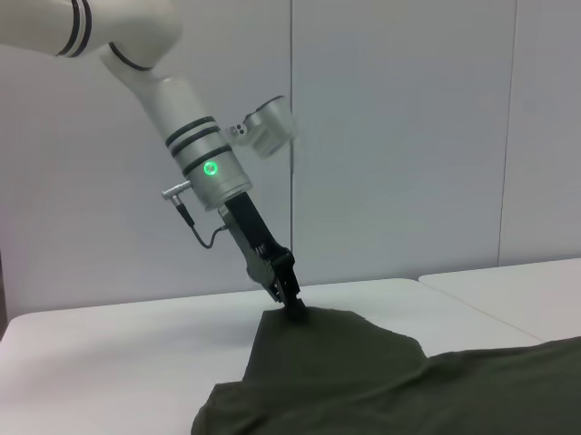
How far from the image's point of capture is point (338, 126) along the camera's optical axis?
84.3 centimetres

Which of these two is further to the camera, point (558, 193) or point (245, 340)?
point (558, 193)

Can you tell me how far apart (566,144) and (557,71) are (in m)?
0.130

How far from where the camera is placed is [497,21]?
0.888 metres

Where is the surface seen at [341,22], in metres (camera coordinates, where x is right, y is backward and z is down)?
(0.067, -0.811, -0.290)

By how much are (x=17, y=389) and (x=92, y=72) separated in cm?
40.3

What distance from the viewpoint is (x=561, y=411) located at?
46.7 centimetres

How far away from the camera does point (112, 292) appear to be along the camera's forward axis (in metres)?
0.776

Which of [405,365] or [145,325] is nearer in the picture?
[405,365]

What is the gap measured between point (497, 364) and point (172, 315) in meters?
0.402

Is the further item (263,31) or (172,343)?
(263,31)

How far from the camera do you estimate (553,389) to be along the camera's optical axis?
1.664ft

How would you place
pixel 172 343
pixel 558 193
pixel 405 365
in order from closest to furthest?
pixel 405 365 < pixel 172 343 < pixel 558 193

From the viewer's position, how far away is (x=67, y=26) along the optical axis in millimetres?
457

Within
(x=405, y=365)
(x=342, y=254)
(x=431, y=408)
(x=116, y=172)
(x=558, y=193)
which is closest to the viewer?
(x=431, y=408)

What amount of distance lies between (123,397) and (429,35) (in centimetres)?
67.5

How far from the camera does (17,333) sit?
26.27 inches

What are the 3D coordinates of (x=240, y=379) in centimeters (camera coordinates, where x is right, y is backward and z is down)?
(-5.5, -54.5, 15.8)

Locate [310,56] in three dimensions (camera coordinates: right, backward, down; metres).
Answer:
(0.022, -0.807, -0.239)

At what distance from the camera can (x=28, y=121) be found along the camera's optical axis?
0.704m

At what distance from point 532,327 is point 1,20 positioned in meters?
0.645

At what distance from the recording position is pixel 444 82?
882mm

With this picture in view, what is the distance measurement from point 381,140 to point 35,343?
56.0 centimetres
